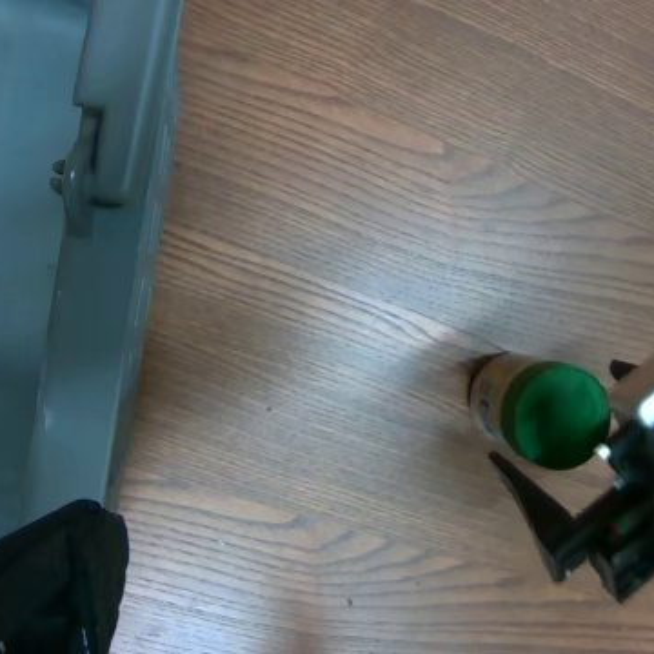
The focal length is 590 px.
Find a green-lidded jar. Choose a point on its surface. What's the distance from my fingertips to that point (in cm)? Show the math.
Where the fingertips would meet: pixel (393, 537), depth ≈ 9.5 cm
Green-lidded jar: pixel (538, 402), depth ≈ 36.2 cm
Forward = object depth − fingertip depth = 36.2 − 9.5 = 26.7 cm
Right of the fingertips ≈ 8.6 cm
Down from the fingertips ≈ 1.1 cm
Straight-line distance = √(forward² + right² + down²) = √(26.7² + 8.6² + 1.1²) = 28.1 cm
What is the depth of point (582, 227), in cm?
45.1
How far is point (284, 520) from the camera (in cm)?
41.4
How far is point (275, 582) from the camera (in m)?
0.415
